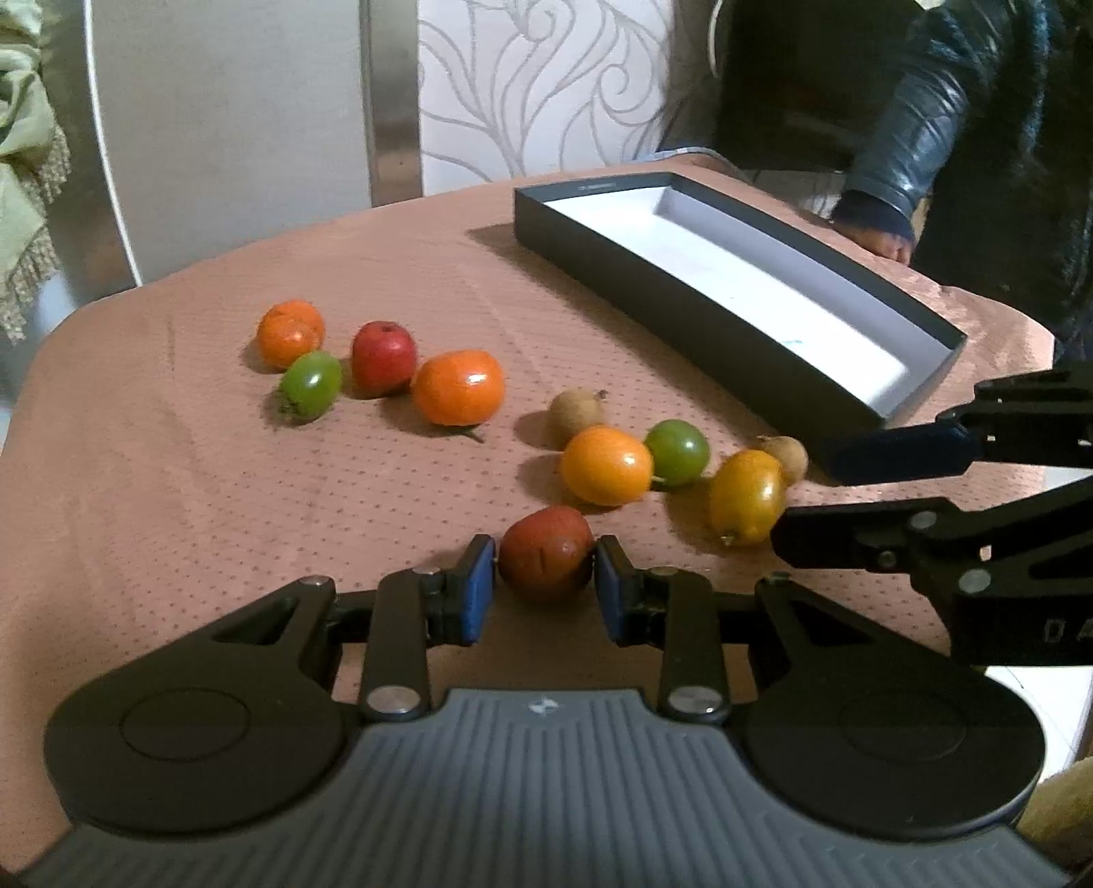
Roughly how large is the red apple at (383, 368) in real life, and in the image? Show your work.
Real size ≈ 3.5 cm
Edge pixels: (383, 321), (383, 395)
Size in pixels = 395 − 321 = 74 px
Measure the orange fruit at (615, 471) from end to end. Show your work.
Real size ≈ 3.4 cm
Edge pixels: (566, 447), (648, 488)
Size in pixels = √((648 − 566)² + (488 − 447)²) = 92 px
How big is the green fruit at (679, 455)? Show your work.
Real size ≈ 2.6 cm
Edge pixels: (669, 420), (688, 483)
Size in pixels = √((688 − 669)² + (483 − 420)²) = 66 px
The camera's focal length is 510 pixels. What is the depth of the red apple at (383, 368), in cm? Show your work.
Distance = focal length × real size / size in pixels = 510 × 3.5 / 74 = 24.1 cm
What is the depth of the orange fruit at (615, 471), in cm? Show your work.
Distance = focal length × real size / size in pixels = 510 × 3.4 / 92 = 18.8 cm
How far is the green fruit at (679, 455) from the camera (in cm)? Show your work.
Distance = focal length × real size / size in pixels = 510 × 2.6 / 66 = 20.1 cm
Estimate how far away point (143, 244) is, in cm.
37.3
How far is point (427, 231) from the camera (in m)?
0.40
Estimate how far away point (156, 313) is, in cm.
30.0
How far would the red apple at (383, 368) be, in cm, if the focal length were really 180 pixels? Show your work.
Distance = focal length × real size / size in pixels = 180 × 3.5 / 74 = 8.5 cm
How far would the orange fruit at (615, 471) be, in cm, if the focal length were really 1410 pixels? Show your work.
Distance = focal length × real size / size in pixels = 1410 × 3.4 / 92 = 52.1 cm
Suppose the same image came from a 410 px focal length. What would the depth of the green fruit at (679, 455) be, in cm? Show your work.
Distance = focal length × real size / size in pixels = 410 × 2.6 / 66 = 16.2 cm
